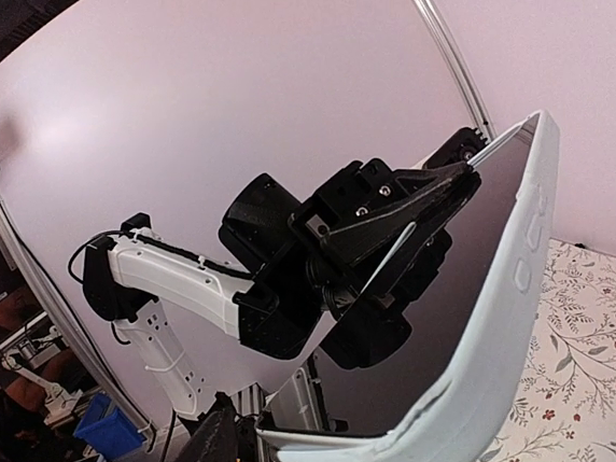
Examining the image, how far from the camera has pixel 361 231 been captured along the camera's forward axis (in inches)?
6.95

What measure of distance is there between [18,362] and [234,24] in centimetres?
96.4

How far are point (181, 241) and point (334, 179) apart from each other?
1.800 ft

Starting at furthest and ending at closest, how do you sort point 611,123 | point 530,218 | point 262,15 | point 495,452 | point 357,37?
point 357,37 → point 262,15 → point 611,123 → point 495,452 → point 530,218

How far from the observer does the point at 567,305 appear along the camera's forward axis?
497 mm

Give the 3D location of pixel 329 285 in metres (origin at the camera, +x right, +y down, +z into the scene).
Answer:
(0.014, 0.036, 0.240)

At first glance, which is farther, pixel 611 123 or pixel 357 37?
pixel 357 37

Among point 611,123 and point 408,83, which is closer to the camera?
point 611,123

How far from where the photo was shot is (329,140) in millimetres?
712

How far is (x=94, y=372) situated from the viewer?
0.677 metres

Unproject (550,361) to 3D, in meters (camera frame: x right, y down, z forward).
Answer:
(0.348, 0.184, 0.424)

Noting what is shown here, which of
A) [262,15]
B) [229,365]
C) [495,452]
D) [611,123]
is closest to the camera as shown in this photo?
[495,452]

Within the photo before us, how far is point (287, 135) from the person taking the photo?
0.696m

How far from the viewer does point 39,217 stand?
628 millimetres

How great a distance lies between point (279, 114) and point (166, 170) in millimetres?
243

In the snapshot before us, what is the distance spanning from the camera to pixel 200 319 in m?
0.728

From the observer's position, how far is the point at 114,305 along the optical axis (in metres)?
0.401

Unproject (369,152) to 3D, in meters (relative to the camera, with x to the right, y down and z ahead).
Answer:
(0.126, -0.160, 0.731)

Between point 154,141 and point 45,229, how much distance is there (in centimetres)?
30.5

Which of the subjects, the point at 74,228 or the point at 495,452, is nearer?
the point at 495,452

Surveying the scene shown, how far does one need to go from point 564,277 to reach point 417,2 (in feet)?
2.124

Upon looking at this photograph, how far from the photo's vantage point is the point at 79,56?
1.926ft

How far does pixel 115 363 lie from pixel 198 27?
28.82 inches
